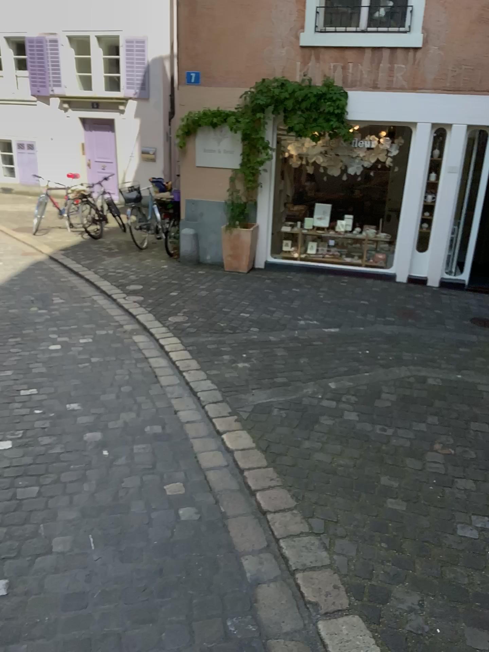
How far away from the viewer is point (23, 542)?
6.94ft

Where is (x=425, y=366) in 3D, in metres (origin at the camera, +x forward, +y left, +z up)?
(4.13, -1.36, -0.32)

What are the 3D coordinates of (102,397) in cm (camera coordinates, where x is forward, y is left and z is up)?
(353, 93, -47)

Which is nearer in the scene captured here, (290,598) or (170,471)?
(290,598)

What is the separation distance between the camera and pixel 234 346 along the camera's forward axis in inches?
179

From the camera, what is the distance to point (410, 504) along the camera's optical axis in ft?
7.95

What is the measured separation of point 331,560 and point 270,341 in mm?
2774

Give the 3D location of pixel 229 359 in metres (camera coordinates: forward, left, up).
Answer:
(4.23, 0.13, -0.27)

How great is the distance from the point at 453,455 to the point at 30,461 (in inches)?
85.3

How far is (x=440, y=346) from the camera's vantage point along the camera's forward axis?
4.72m

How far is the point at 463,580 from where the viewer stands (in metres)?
1.99

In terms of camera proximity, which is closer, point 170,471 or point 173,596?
point 173,596

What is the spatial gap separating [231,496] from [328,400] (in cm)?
118

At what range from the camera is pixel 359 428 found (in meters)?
3.13

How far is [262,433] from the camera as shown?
3035 mm

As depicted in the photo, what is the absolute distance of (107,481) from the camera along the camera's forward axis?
8.38 ft

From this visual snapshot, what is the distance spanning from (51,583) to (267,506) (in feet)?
2.96

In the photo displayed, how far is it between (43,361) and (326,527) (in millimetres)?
2727

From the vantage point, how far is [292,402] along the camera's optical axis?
343cm

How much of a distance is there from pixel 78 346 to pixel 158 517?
249cm
